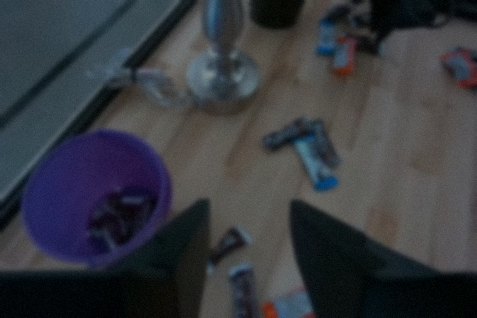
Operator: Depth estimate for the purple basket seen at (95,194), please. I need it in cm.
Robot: 40 cm
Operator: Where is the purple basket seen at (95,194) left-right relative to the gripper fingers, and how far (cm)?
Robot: 19 cm left
